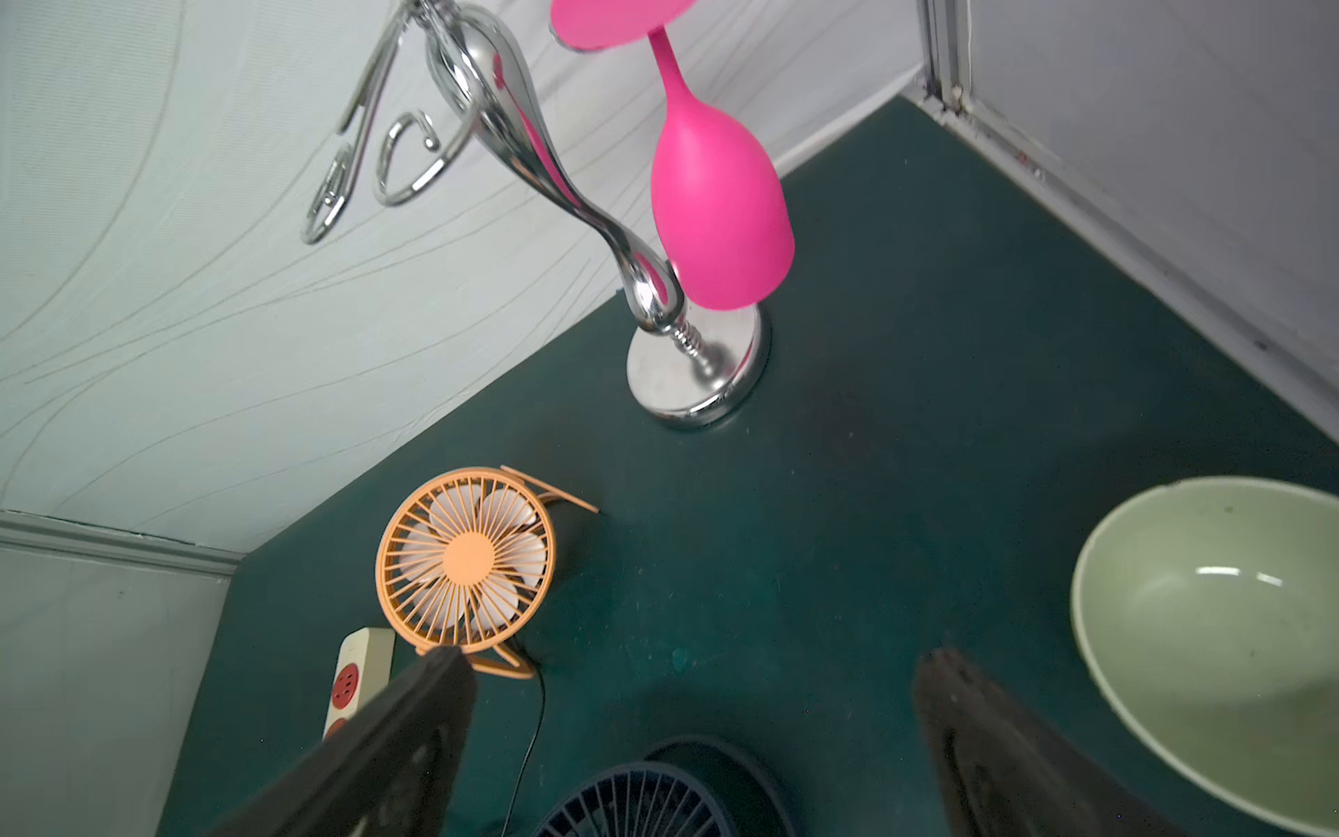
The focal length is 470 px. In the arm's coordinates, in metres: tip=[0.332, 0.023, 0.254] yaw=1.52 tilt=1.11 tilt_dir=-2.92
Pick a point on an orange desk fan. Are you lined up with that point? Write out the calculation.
Orange desk fan: at (467, 550)
Spot straight below the gripper: (879, 717)
Gap right in the image ≈ -0.265 m
Gap up in the image ≈ 0.101 m
Image right, in the arm's axes = (cos(yaw), sin(yaw)) = (cos(1.52), sin(1.52)) = (0.051, 0.999)
Image up, in the arm's axes = (-sin(yaw), cos(yaw)) = (-0.999, 0.051)
Move = gap right * image right + gap up * image up = -0.265 * (0.051, 0.999) + 0.101 * (-0.999, 0.051) = (-0.114, -0.260) m
Target = tip + move = (0.332, 0.023) + (-0.114, -0.260) = (0.218, -0.237) m
Length of the move = sqrt((-0.114)^2 + (-0.260)^2) = 0.284 m
Lined up (within 0.02 m)? 0.284 >= 0.02, so no
